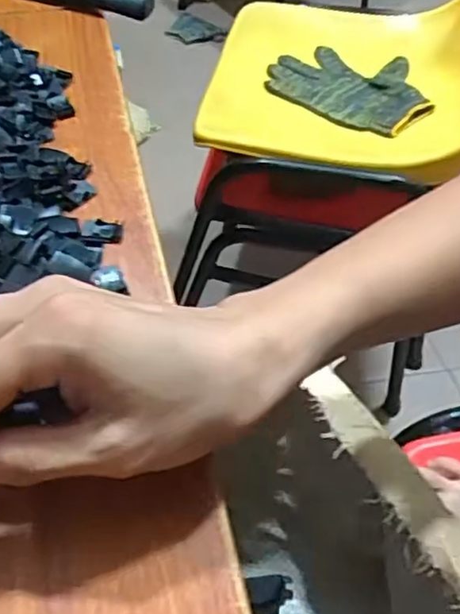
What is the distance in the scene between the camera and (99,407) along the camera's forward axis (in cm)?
18.2

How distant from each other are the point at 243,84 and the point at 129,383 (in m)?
0.650

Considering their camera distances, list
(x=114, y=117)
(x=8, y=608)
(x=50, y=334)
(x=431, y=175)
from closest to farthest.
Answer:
(x=50, y=334)
(x=8, y=608)
(x=114, y=117)
(x=431, y=175)

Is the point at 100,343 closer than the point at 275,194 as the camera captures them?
Yes

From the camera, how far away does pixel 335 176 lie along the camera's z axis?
25.97 inches

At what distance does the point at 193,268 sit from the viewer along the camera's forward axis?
0.778 meters

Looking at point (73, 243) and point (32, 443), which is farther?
point (73, 243)

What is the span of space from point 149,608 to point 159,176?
1.204 metres

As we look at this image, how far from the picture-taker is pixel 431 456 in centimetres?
45.6

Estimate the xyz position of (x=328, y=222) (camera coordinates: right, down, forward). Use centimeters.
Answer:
(11.1, -9.7, 70.8)

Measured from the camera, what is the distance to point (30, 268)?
273 millimetres

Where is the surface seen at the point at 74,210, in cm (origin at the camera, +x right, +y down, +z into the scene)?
(-8.0, -5.0, 30.9)

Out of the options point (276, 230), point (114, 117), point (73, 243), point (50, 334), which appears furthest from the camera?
point (276, 230)

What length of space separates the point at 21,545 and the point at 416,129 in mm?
636

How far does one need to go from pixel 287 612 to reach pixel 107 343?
0.372 m

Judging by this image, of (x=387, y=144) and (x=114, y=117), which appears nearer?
(x=114, y=117)

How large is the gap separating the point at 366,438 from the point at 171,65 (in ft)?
4.736

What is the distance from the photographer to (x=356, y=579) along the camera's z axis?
471 mm

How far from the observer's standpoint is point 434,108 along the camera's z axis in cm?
72.5

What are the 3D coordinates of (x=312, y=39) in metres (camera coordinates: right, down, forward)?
(0.109, -0.358, 0.822)

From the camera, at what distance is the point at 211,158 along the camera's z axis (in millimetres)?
716

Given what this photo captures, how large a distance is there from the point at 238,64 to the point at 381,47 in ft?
0.644

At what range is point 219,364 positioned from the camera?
191 mm
